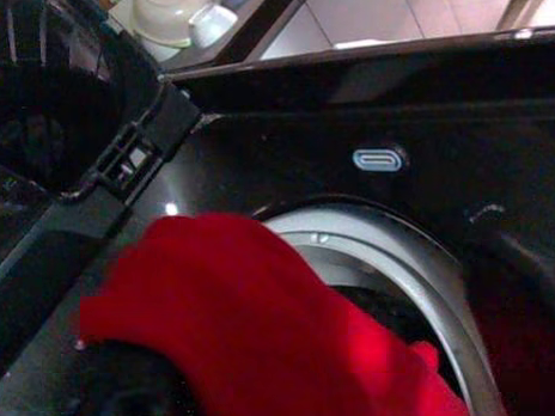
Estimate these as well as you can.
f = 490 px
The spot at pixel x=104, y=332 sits 7.0 centimeters from the camera.
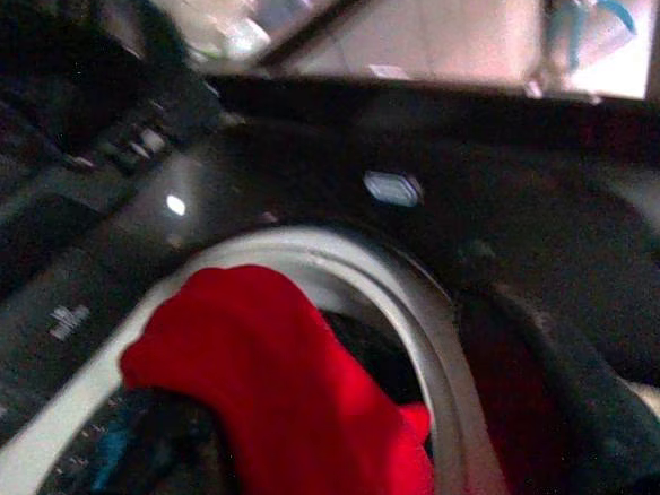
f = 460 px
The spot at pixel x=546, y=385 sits 6.7 centimeters from the camera.
